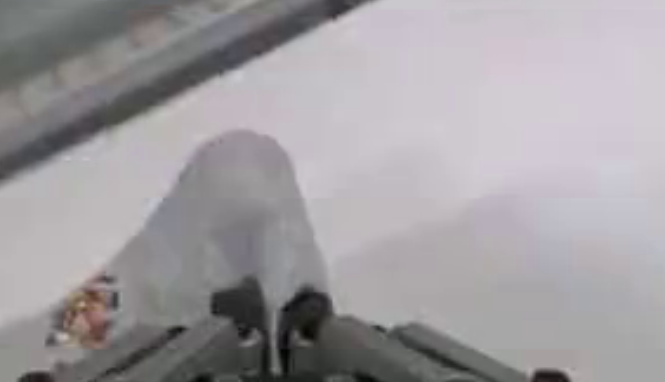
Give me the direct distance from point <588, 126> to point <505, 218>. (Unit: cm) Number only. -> 7.3
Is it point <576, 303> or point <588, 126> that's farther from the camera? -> point <588, 126>
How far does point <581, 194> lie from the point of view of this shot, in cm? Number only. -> 34.0
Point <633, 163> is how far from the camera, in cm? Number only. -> 34.6
